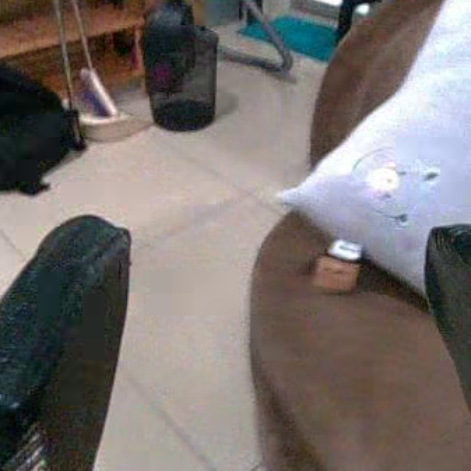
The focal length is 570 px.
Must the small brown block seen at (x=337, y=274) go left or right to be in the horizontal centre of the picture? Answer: Left
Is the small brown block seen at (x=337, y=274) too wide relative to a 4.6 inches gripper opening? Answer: No
